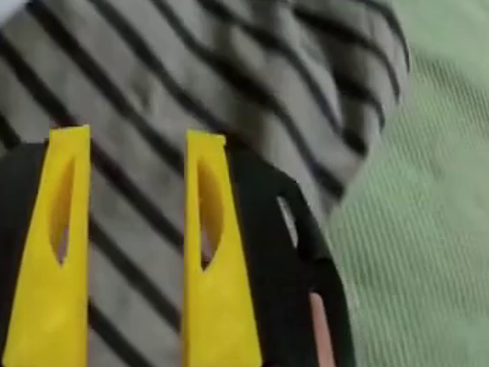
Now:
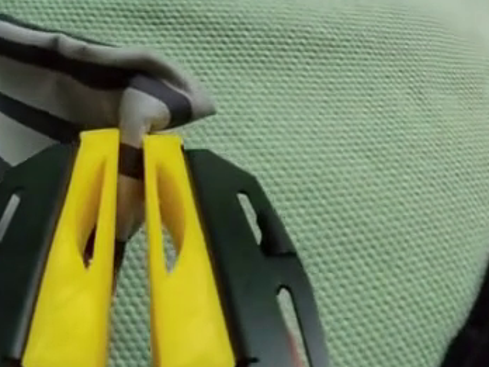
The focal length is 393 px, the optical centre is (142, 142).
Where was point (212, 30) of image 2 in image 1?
[476, 103]
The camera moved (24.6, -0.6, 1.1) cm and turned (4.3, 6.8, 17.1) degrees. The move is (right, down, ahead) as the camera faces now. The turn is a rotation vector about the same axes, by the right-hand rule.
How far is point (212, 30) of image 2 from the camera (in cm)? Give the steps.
Same point in image 1: (476, 103)
Lens distortion: too large to triangulate
Estimated depth ≈ 40.1 cm
